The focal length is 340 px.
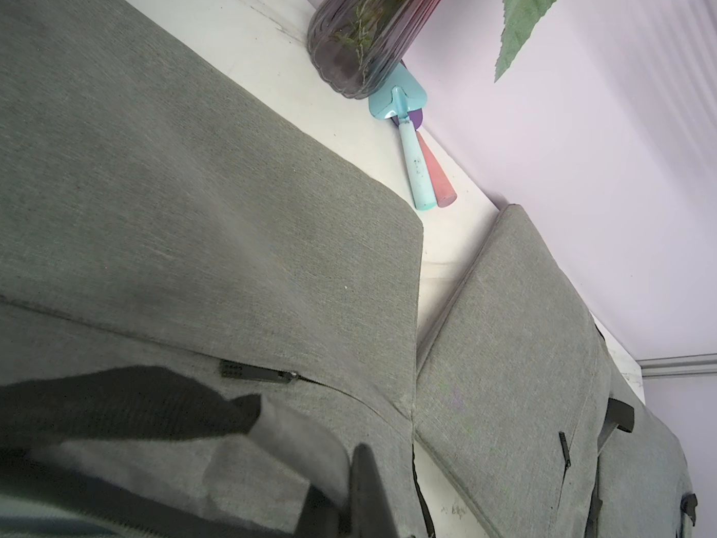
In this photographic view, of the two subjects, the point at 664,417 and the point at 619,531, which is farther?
the point at 664,417

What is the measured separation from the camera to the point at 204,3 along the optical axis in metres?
0.332

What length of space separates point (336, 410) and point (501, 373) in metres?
0.214

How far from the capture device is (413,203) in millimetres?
438

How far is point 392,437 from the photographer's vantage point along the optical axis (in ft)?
0.894

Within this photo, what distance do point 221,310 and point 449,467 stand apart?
0.795 ft

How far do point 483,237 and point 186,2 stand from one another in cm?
43.5

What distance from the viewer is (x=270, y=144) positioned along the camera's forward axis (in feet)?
0.912

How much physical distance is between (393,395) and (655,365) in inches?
30.78

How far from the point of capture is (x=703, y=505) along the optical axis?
0.626 meters

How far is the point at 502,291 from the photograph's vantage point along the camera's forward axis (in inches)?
16.60

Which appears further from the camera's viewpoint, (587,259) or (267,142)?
(587,259)

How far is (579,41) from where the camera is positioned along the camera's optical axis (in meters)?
0.416

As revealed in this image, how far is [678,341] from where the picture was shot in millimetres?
703

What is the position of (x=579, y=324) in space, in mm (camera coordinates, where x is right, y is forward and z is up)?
(322, 509, -76)

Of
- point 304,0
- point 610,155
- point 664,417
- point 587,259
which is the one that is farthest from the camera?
point 664,417

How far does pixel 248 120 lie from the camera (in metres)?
0.271

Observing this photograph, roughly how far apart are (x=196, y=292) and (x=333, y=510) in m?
0.171

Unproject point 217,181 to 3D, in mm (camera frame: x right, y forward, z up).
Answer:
(-99, 241, 57)

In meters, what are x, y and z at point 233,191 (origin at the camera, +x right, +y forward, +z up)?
(-0.090, 0.247, 0.052)

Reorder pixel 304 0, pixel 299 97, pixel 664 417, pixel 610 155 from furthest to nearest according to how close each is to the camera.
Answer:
pixel 664 417, pixel 610 155, pixel 304 0, pixel 299 97

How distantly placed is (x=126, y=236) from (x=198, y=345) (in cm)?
7.2

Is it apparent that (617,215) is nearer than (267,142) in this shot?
No
